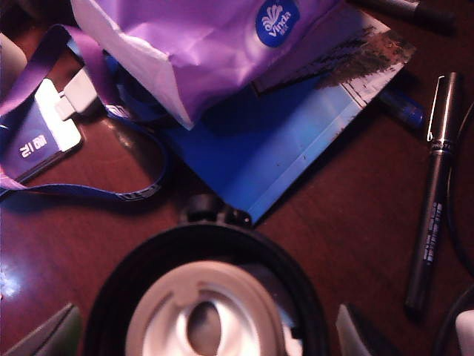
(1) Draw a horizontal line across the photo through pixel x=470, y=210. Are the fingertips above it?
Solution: no
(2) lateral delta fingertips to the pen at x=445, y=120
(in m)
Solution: right by 0.123 m
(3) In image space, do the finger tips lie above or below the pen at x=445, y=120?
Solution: below
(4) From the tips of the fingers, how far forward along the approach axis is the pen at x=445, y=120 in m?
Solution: ~0.123 m
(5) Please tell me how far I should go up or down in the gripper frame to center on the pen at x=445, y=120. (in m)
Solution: up by 0.008 m
